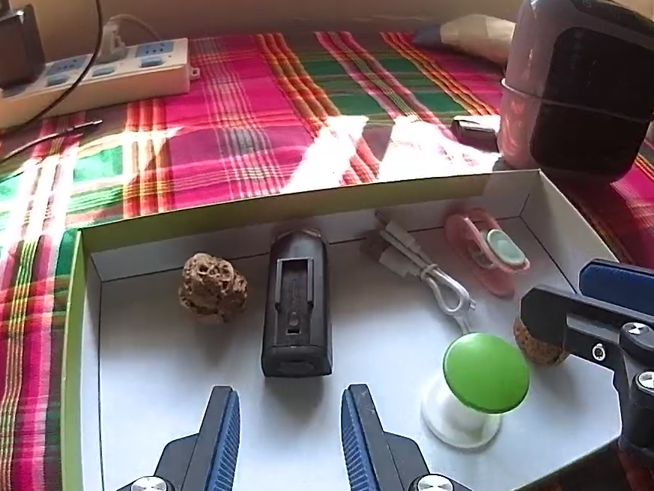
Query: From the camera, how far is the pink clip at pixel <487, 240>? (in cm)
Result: About 20.5 cm
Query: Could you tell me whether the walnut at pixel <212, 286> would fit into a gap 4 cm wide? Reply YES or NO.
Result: YES
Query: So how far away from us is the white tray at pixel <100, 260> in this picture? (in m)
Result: About 0.201 m
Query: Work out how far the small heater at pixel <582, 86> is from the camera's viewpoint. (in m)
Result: About 0.221 m
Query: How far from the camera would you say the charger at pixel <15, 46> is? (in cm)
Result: About 29.6 cm
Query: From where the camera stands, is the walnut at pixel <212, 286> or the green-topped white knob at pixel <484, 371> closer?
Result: The green-topped white knob
